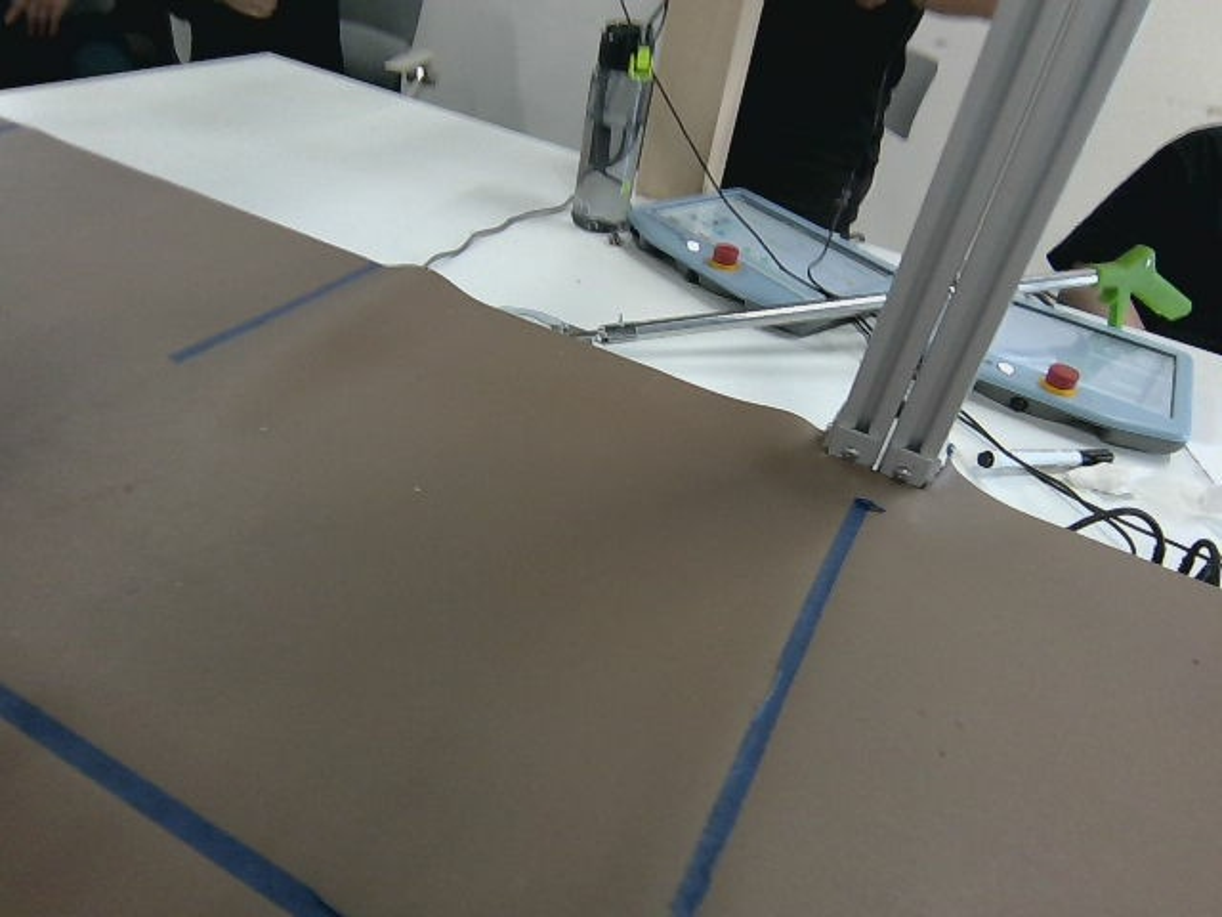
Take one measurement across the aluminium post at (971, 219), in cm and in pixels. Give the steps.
Actual span ≈ 5.8 cm
Endpoints: (926, 199), (1034, 247)
Apparent span = sqrt((1034 - 926)^2 + (247 - 199)^2) = 118 px
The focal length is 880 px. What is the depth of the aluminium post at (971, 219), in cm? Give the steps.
Distance = focal length * actual span / apparent span = 880 * 5.8 / 118 = 43.3 cm
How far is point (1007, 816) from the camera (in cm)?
36.2
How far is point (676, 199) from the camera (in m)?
1.125
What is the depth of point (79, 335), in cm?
53.6
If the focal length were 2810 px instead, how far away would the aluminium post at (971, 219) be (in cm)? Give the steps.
Distance = focal length * actual span / apparent span = 2810 * 5.8 / 118 = 138.1 cm
